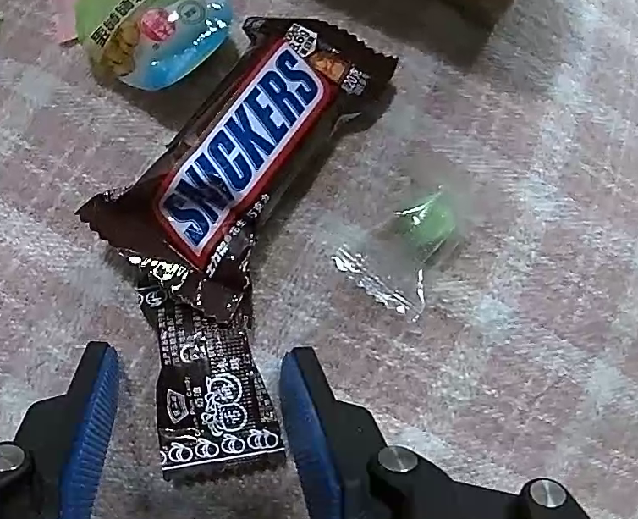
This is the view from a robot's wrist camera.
* **depth at the surface at [542, 466]:** 5.2 inches
* **depth at the surface at [475, 392]:** 5.3 inches
* **depth at the surface at [504, 360]:** 5.3 inches
